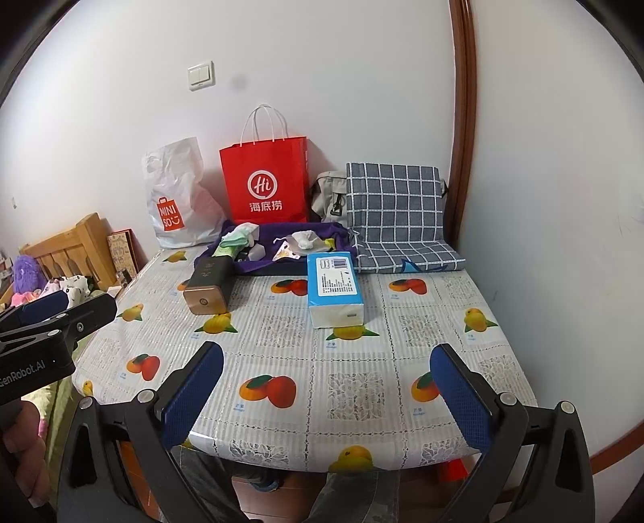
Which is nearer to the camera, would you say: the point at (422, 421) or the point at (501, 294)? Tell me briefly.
The closer one is the point at (422, 421).
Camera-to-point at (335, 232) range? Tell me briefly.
Maybe 63.0 cm.
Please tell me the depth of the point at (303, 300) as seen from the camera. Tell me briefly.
Estimated at 48.4 cm.
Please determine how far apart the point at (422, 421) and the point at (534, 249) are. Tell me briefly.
Estimated: 44.8 cm.
